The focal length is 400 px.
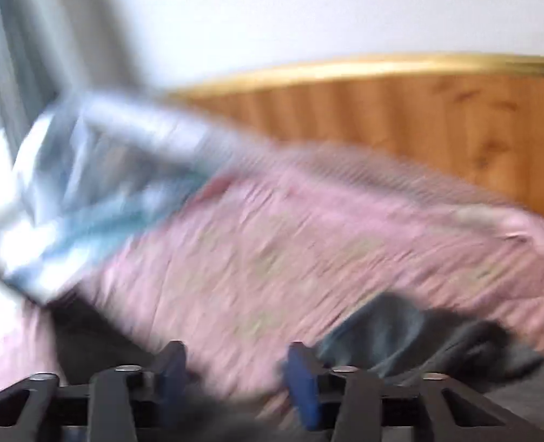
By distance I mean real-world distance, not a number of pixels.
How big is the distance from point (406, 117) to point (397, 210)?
0.126 metres

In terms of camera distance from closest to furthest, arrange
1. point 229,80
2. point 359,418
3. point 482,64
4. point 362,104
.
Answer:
point 359,418 → point 482,64 → point 362,104 → point 229,80

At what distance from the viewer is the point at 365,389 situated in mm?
85

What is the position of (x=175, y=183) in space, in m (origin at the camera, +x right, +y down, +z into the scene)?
(-0.221, -0.089, 0.911)

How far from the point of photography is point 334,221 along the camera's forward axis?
2.137 feet

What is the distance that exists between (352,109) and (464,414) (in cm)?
55.0

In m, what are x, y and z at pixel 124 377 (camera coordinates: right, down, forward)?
(-0.034, 0.036, 0.083)

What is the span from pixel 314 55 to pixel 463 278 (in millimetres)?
392

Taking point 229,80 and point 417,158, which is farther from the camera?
point 229,80

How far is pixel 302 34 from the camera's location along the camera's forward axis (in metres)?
0.587

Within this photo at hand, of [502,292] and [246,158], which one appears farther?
[246,158]

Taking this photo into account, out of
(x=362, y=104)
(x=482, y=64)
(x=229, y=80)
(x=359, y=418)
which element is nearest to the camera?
(x=359, y=418)

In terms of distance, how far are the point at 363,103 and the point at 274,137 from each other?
249mm

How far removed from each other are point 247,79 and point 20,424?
75.9 centimetres

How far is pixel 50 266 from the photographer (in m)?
0.863

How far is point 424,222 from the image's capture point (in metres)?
0.505

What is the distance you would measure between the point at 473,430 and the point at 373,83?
523 millimetres

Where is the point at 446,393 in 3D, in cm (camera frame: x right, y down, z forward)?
(4.2, 3.9, 8.2)

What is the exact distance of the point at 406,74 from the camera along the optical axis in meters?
0.470

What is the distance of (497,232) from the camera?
43.2 cm

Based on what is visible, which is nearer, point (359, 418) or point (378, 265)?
point (359, 418)

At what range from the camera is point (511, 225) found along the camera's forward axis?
41.8 cm

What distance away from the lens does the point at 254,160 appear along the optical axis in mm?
668
